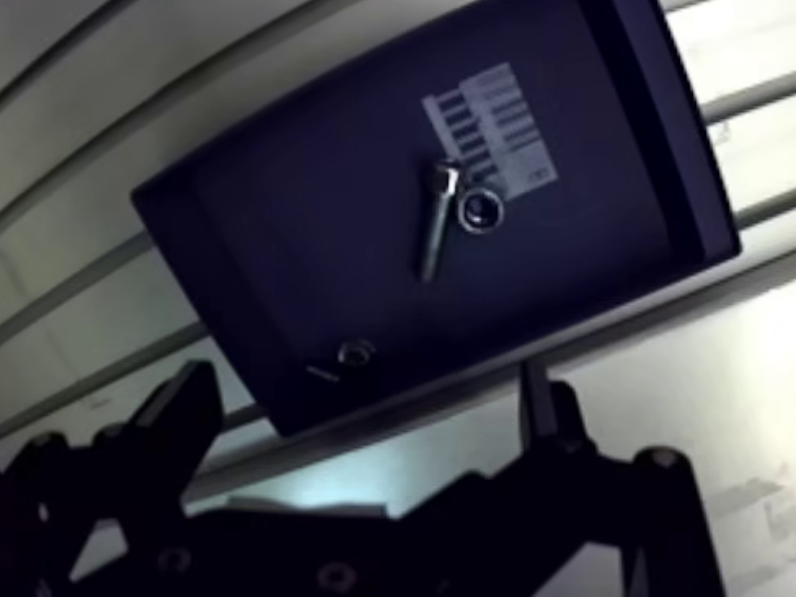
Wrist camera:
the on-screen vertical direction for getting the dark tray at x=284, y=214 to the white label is up
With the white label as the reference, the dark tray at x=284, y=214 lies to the left in the picture.
